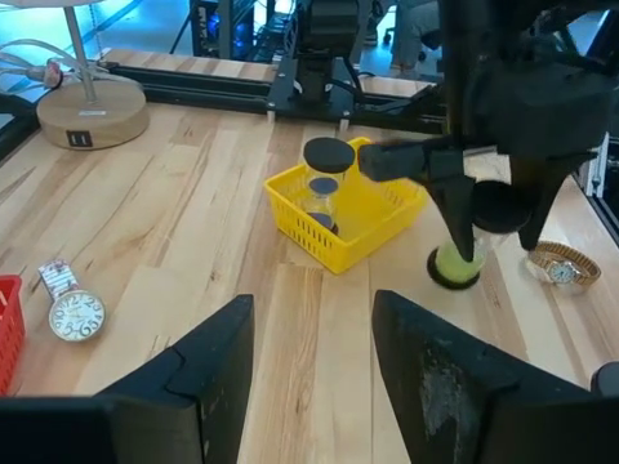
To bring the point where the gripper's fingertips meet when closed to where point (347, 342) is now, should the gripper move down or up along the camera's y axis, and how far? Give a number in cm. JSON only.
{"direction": "down", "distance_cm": 7.2}

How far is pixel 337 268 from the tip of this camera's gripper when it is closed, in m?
0.284

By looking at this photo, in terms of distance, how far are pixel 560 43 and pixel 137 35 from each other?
342.6cm

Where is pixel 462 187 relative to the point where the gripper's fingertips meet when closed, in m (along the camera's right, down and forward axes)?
(0.099, -0.050, 0.178)

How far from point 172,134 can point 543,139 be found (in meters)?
0.460

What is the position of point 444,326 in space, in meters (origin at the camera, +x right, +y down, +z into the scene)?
(0.027, 0.019, 0.086)

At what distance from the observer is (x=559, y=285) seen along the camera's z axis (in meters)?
0.426

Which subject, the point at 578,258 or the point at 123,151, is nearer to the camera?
the point at 578,258

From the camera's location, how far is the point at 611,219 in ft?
1.694

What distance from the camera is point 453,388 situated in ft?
0.227

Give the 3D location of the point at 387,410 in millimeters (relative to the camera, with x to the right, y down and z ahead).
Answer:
(57, 132, 312)

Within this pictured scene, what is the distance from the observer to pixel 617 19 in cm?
51.4

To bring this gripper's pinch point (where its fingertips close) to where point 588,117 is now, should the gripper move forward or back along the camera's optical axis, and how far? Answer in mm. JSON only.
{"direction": "forward", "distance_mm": 115}

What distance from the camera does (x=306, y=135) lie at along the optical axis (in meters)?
0.589

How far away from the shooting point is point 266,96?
64.1 centimetres

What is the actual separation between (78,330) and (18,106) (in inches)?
14.83

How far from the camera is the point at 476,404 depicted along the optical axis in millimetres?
63

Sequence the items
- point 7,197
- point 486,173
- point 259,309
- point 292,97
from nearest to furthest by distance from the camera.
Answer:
point 259,309
point 7,197
point 486,173
point 292,97

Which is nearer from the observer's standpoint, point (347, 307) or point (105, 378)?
point (105, 378)

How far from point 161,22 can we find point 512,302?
366.0 centimetres

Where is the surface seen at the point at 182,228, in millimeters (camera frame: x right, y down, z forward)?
(-133, -3, 428)

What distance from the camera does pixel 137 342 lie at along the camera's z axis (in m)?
0.327

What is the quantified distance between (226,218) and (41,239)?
0.607 ft

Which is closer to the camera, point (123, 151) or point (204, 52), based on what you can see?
point (123, 151)

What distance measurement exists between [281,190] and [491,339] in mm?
233

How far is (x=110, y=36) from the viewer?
3.011 meters

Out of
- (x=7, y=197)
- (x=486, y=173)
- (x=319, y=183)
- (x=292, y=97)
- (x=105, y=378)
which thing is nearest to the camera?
(x=105, y=378)
